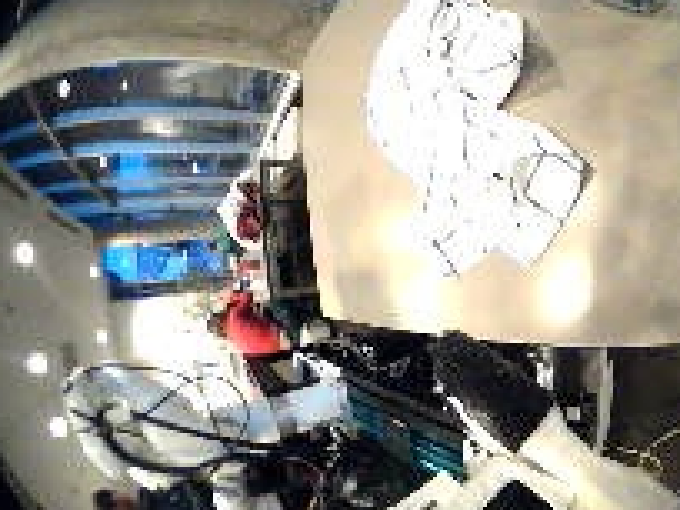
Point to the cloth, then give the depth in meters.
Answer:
(465,128), 0.244 meters

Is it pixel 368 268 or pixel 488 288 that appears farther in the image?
pixel 368 268

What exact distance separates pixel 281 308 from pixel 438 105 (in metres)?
2.167

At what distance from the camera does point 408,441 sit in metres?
0.350

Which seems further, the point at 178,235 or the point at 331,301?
the point at 178,235

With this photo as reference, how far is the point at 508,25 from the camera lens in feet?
0.557

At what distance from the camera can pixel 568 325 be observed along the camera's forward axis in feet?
0.595

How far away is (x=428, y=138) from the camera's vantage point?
289 mm

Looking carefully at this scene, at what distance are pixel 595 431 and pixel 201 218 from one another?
685.5cm

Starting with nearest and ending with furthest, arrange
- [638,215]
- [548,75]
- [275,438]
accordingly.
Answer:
[638,215] < [548,75] < [275,438]

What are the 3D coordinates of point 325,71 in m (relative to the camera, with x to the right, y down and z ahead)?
(-0.075, -0.558, 0.679)

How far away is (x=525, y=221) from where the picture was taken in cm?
21.5

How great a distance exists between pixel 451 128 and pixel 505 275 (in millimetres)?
188

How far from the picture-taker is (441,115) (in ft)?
0.884

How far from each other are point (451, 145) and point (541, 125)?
10.6 cm

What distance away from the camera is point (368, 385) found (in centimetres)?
46.0

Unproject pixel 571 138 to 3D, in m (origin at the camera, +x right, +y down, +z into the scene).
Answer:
(0.217, -0.117, 0.161)

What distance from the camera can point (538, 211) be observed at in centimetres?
20.1
